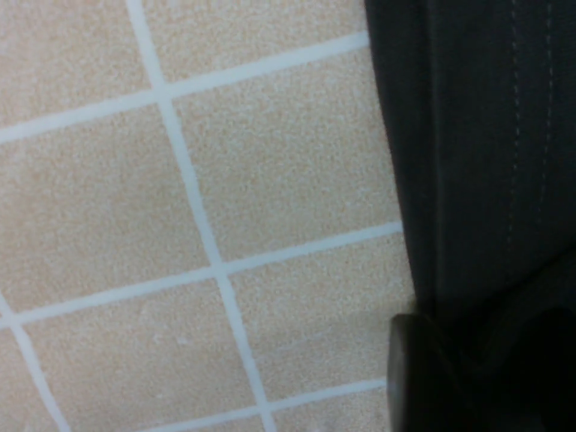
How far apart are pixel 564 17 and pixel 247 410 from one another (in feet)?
0.35

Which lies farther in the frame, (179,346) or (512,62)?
(179,346)

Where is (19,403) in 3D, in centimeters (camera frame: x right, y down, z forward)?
(-6.4, 4.5, 12.9)

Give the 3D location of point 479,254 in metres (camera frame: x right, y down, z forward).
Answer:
(0.040, 0.008, 0.113)

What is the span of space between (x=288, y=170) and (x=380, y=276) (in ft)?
0.10

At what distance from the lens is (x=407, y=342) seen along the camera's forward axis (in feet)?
0.33

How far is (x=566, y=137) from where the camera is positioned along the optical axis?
0.10 metres

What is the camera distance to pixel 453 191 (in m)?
0.11

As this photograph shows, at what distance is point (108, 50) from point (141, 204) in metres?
0.03

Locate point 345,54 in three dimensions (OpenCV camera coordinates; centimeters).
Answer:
(1.1, -3.0, 10.1)

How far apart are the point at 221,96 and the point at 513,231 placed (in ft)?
0.21

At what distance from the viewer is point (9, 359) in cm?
12.4

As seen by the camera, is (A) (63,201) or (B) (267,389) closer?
(A) (63,201)

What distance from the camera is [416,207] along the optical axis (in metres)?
0.11

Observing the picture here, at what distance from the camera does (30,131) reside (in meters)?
0.10

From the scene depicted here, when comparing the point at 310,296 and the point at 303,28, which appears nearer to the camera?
the point at 303,28

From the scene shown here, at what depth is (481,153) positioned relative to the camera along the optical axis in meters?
0.11

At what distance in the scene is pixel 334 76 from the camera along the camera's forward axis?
0.10 metres

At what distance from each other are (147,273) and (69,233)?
0.71 inches

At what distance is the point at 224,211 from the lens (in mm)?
112

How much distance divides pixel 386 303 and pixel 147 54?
0.237ft
